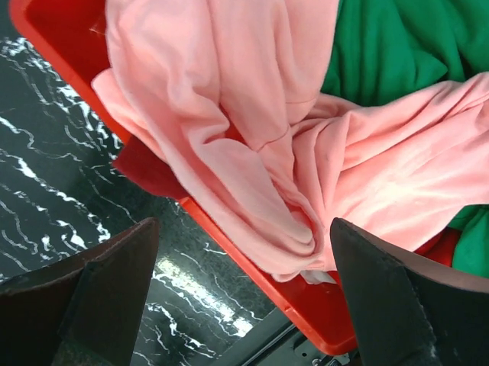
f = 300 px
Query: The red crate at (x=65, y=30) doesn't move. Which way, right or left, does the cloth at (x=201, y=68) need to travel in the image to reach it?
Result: left
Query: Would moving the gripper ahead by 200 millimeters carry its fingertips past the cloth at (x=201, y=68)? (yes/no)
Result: yes
